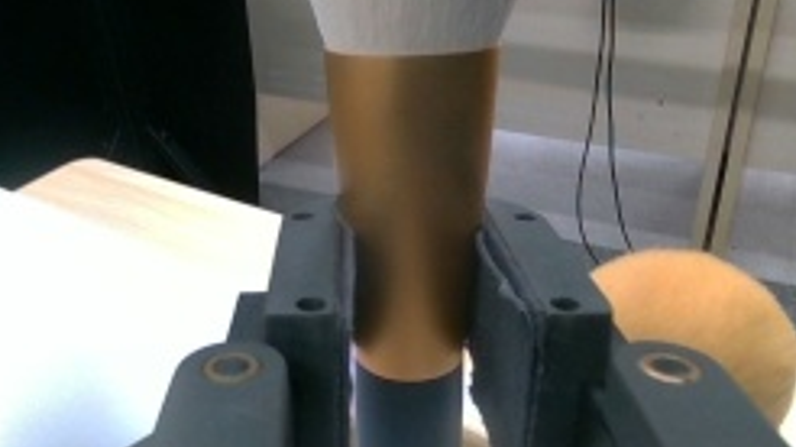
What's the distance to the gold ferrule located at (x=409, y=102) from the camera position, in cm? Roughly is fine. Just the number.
7
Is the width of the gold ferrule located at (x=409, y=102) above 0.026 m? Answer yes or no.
no
